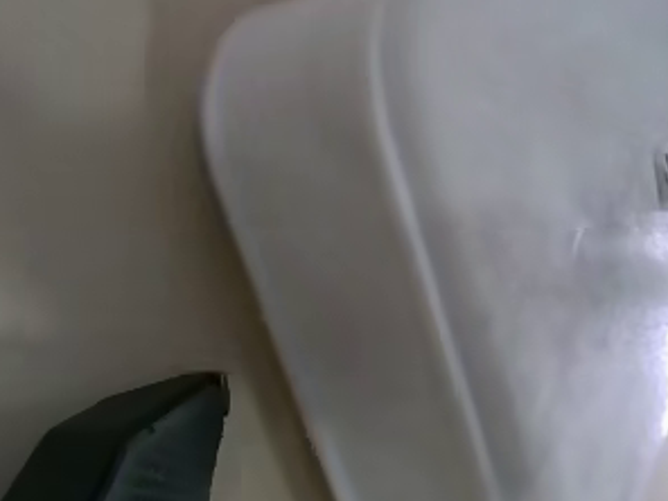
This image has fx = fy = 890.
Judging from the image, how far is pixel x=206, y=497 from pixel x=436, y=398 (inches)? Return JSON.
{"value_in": 1}
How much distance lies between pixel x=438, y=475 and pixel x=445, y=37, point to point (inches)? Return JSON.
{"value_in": 2}
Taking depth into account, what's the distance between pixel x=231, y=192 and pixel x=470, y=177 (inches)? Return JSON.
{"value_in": 1}
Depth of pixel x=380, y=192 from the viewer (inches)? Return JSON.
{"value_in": 4}
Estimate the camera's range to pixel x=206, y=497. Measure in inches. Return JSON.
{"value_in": 4}
